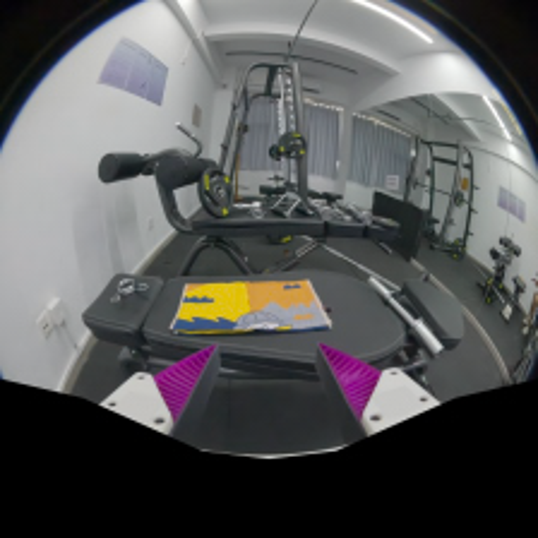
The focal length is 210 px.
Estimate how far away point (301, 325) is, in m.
0.460
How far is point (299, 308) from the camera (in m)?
0.513
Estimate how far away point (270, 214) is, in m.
1.064
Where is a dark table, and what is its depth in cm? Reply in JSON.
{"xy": [145, 325], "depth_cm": 42.7}
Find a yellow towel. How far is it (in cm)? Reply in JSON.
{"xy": [248, 303], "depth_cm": 51.7}
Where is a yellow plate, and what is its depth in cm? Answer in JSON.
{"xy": [212, 186], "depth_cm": 91.9}
